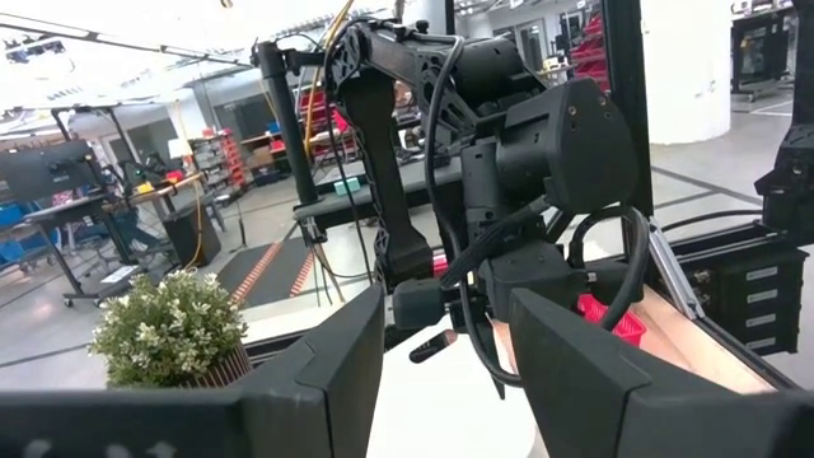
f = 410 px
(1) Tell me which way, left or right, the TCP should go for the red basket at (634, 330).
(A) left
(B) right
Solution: B
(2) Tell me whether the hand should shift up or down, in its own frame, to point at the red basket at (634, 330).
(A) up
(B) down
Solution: B
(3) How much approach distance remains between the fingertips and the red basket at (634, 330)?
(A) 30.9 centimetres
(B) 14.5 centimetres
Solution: A
